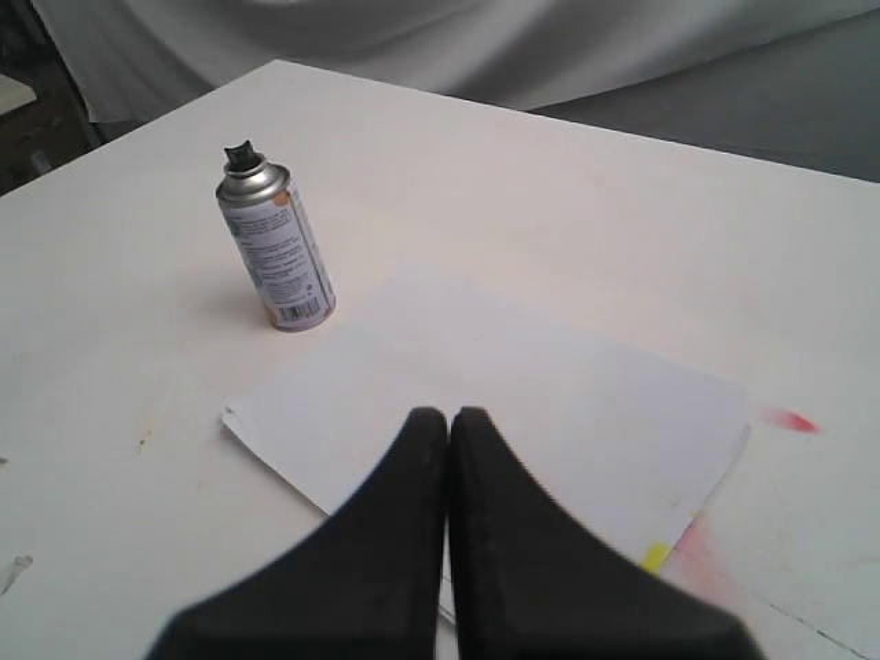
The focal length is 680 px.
Is the spray can less than 0.9 m from where the fingers end? yes
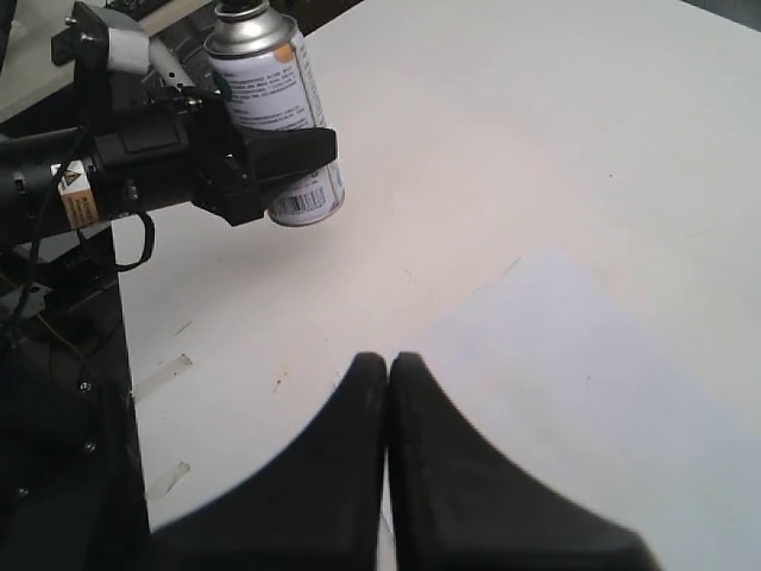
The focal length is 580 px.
Is the can less than 0.21 m from where the fingers end? no
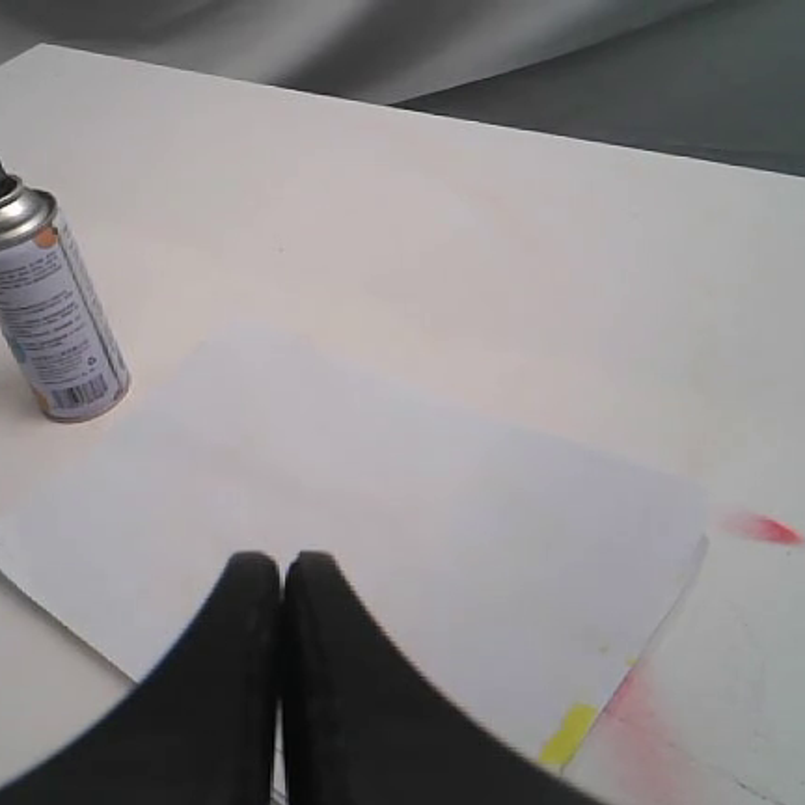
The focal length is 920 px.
Is the spray can less than 0.3 m from where the fingers end? no
